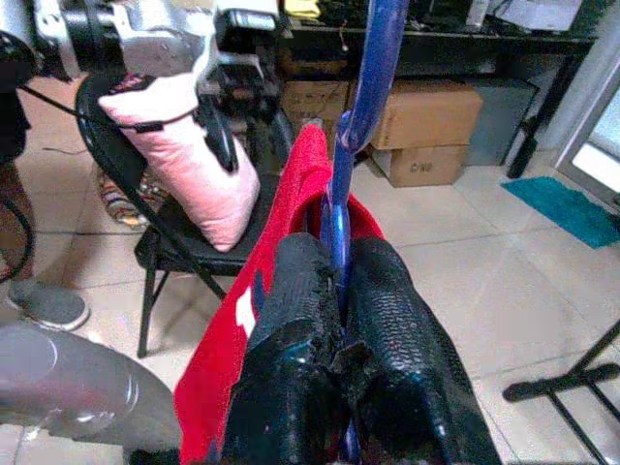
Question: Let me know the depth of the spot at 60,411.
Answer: About 0.375 m.

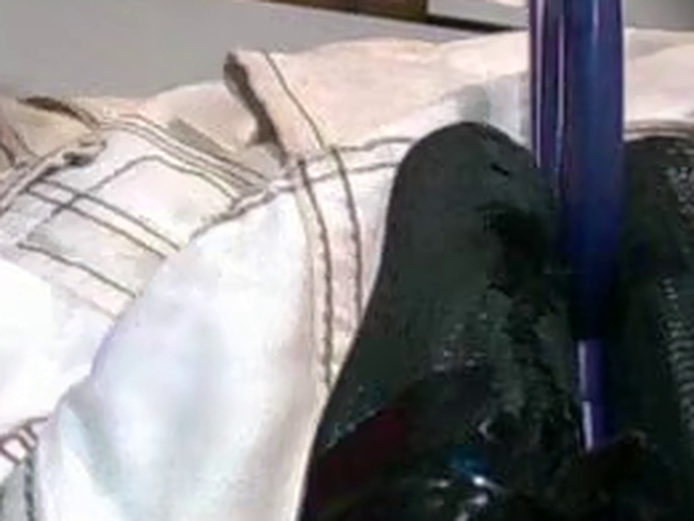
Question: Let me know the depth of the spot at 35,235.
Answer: About 0.277 m.

